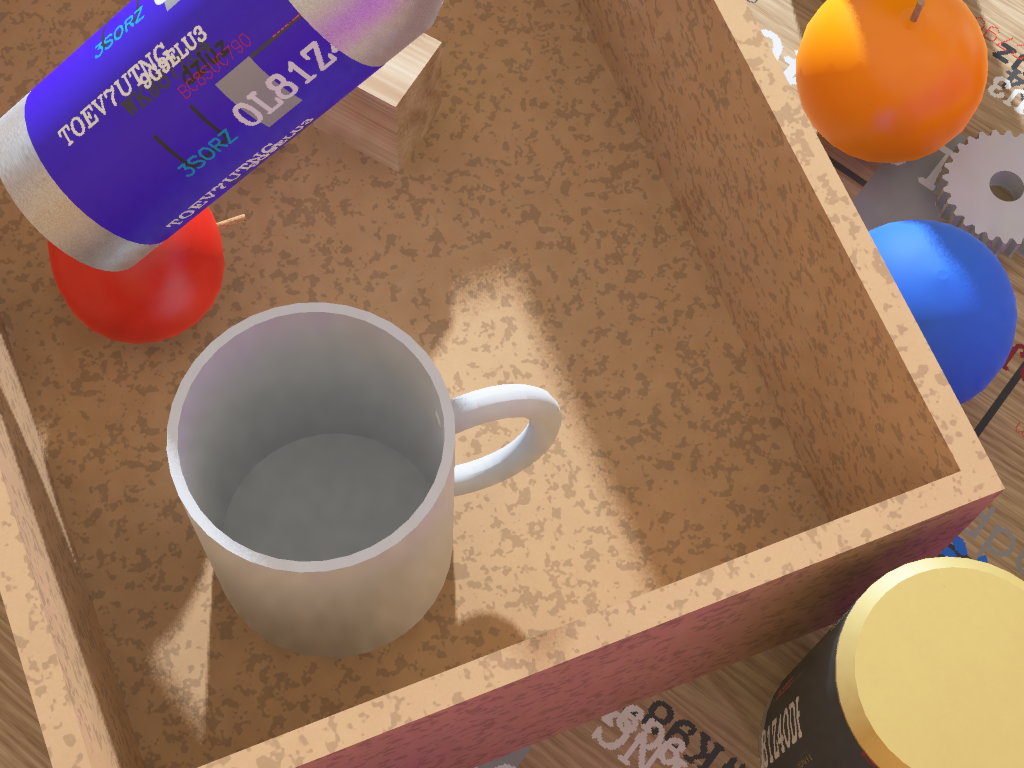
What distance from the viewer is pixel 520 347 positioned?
58.9 cm

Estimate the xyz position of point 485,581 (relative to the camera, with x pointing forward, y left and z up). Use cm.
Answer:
(55.7, 0.9, -6.6)

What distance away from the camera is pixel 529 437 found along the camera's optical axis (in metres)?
0.523

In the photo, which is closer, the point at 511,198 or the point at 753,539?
the point at 753,539

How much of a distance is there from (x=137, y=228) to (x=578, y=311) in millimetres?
173

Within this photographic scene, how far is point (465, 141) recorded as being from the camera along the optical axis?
620 millimetres

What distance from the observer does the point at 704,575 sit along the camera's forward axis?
439mm

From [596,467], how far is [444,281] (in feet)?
0.290

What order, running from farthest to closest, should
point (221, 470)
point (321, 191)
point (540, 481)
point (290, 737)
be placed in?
1. point (321, 191)
2. point (540, 481)
3. point (221, 470)
4. point (290, 737)

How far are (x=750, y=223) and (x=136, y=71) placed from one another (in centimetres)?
20.4

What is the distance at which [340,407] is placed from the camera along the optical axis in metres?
0.547

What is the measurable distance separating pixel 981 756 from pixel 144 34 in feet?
0.972

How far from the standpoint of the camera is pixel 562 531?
56.4cm

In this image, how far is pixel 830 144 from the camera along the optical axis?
0.629m

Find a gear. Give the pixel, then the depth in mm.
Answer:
(976, 196), 610 mm

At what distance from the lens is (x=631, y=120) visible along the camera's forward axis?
0.626m

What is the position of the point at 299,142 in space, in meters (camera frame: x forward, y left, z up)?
(0.617, 0.079, 0.090)

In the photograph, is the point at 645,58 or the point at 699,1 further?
the point at 645,58
